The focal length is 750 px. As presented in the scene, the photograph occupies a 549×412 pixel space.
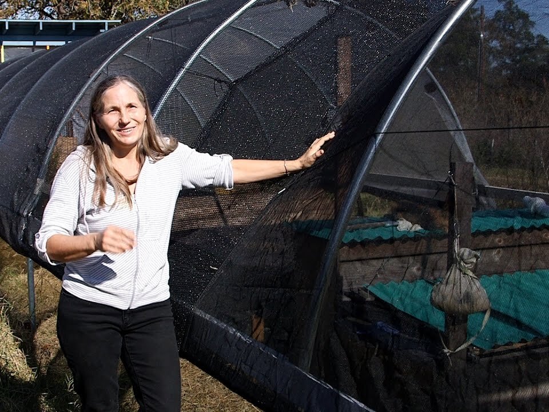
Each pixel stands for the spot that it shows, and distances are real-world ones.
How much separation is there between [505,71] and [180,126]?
6.67 feet

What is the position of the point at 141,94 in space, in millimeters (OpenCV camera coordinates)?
(-505, -425, 2821)

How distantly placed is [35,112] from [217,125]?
242 centimetres

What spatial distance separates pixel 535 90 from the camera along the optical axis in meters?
2.17

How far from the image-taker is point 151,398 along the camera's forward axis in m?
2.80

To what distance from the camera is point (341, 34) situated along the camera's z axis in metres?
3.82

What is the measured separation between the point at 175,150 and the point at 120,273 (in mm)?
543

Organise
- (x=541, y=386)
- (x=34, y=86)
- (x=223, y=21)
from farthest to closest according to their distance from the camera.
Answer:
1. (x=34, y=86)
2. (x=223, y=21)
3. (x=541, y=386)

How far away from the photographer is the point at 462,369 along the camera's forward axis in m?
2.07

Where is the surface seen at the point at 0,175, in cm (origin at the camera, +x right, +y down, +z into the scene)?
(-210, -23, 566)

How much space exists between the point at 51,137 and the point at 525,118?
3.69 metres

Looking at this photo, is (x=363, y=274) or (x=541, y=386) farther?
(x=363, y=274)

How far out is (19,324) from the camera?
567 centimetres

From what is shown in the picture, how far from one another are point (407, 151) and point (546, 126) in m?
0.49

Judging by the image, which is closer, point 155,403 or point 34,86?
point 155,403

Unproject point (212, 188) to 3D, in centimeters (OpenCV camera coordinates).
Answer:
(-30, -8, 359)

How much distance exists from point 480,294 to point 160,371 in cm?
128

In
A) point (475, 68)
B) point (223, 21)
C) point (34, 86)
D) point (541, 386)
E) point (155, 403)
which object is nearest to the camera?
point (541, 386)

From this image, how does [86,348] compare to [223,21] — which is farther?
[223,21]

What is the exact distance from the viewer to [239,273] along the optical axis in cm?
312

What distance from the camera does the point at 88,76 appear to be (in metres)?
5.15

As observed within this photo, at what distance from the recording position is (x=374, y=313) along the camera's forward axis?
2363mm

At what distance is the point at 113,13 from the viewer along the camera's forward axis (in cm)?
1967
